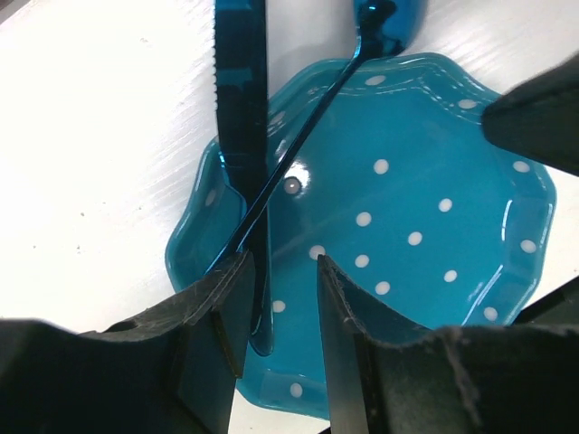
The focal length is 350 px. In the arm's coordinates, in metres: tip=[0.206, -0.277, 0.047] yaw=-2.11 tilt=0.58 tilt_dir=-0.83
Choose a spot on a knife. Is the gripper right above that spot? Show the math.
Knife: pixel (240, 18)
Going straight down, the gripper lands at: (271, 239)
Gap right in the picture ≈ -0.010 m
Gap up in the picture ≈ 0.095 m
Picture right, in the arm's axes = (cos(yaw), sin(yaw)) = (cos(-2.11), sin(-2.11)) = (-0.513, -0.858)
Picture up, in the arm's axes = (-sin(yaw), cos(yaw)) = (0.858, -0.513)
Move = gap right × picture right + gap up × picture up = -0.010 × (-0.513, -0.858) + 0.095 × (0.858, -0.513) = (0.087, -0.040) m
New position = tip + move = (0.206, -0.277) + (0.087, -0.040) = (0.293, -0.317) m
Length of the move = √(0.087² + (-0.040)²) = 0.096 m
Lined up (within 0.02 m)? 0.096 ≥ 0.02, so no
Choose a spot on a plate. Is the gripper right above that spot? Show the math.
Plate: pixel (432, 216)
Going straight down, the gripper lands at: (271, 239)
Gap right in the picture ≈ 0.091 m
Gap up in the picture ≈ 0.004 m
Picture right, in the arm's axes = (cos(yaw), sin(yaw)) = (cos(-2.11), sin(-2.11)) = (-0.513, -0.858)
Picture up, in the arm's axes = (-sin(yaw), cos(yaw)) = (0.858, -0.513)
Move = gap right × picture right + gap up × picture up = 0.091 × (-0.513, -0.858) + 0.004 × (0.858, -0.513) = (-0.043, -0.080) m
New position = tip + move = (0.206, -0.277) + (-0.043, -0.080) = (0.163, -0.357) m
Length of the move = √((-0.043)² + (-0.080)²) = 0.091 m
Lined up (within 0.02 m)? 0.091 ≥ 0.02, so no
